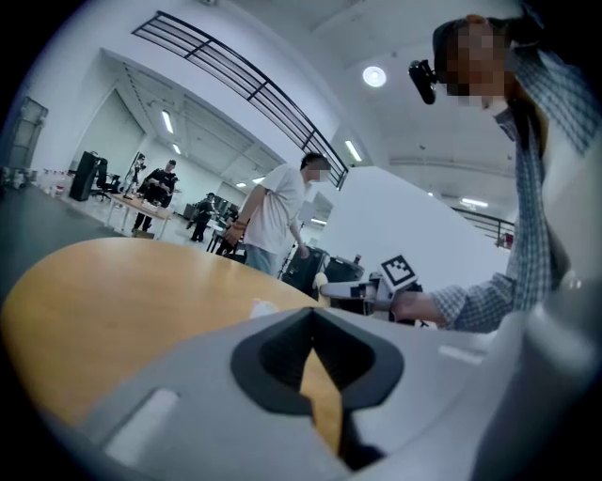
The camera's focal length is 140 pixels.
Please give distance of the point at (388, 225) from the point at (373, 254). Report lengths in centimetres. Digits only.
61.7
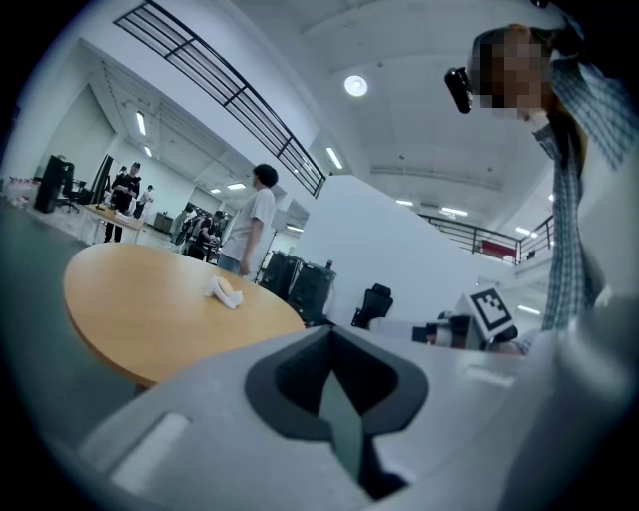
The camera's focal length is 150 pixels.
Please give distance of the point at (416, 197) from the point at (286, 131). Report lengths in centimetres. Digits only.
574.4
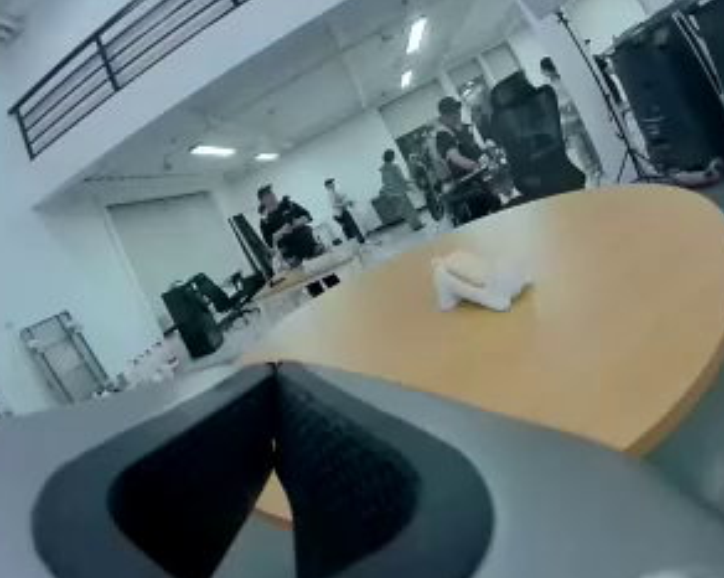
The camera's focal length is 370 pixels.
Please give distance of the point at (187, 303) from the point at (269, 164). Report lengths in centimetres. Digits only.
263.0
